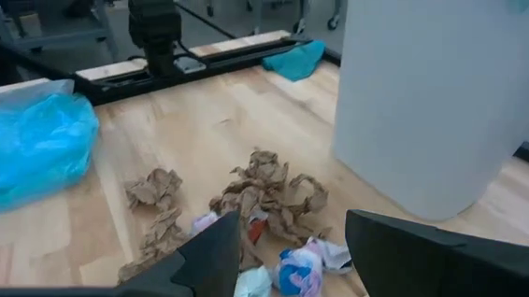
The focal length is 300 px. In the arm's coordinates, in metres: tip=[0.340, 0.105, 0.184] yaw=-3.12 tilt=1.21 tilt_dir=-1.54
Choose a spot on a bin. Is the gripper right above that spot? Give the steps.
Bin: at (423, 103)
Where the gripper would land: below the image
Gap right in the image ≈ 0.141 m
Gap up in the image ≈ 0.192 m
Image right, in the arm's axes = (cos(yaw), sin(yaw)) = (cos(-3.12), sin(-3.12)) = (-1.000, -0.022)
Image up, in the arm's axes = (-sin(yaw), cos(yaw)) = (0.022, -1.000)
Move = gap right × image right + gap up × image up = 0.141 × (-1.000, -0.022) + 0.192 × (0.022, -1.000) = (-0.137, -0.195) m
New position = tip + move = (0.340, 0.105) + (-0.137, -0.195) = (0.203, -0.090) m
Distance to move = √((-0.137)² + (-0.195)²) = 0.238 m
Lined up (within 0.02 m)? 0.238 ≥ 0.02, so no
